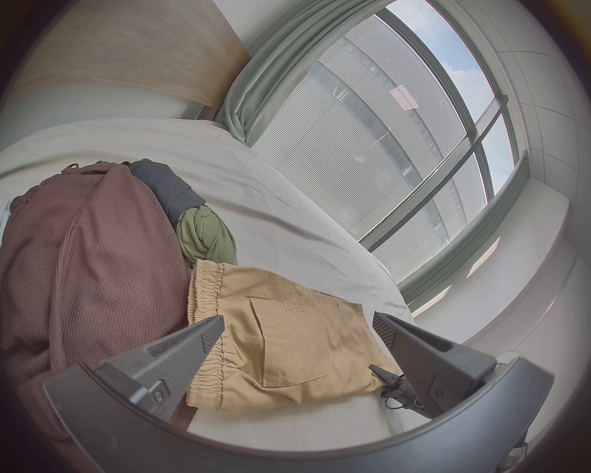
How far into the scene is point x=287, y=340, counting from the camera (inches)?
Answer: 7.0
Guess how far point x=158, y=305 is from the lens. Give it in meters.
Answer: 0.120
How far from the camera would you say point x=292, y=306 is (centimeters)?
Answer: 25.0
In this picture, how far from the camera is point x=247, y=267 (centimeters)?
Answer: 21.1
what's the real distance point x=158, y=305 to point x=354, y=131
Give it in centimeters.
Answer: 134.6
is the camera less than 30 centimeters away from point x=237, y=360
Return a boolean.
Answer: true
